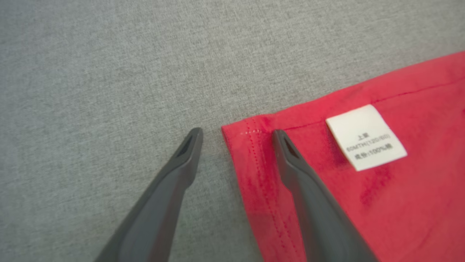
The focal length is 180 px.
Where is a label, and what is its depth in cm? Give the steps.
Pixel: (372, 147)
Opposite edges: (351, 110), (381, 164)
Size in the image = √((381 − 351)² + (164 − 110)²) = 62 px
Actual size ≈ 3.3 cm
Distance = focal length × actual size ÷ size in the image = 180 × 3.3 ÷ 62 = 9.6 cm
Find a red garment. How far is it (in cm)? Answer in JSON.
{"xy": [401, 197], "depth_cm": 9.8}
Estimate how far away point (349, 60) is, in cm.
11.3
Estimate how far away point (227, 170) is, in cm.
9.9
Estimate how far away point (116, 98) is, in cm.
10.6
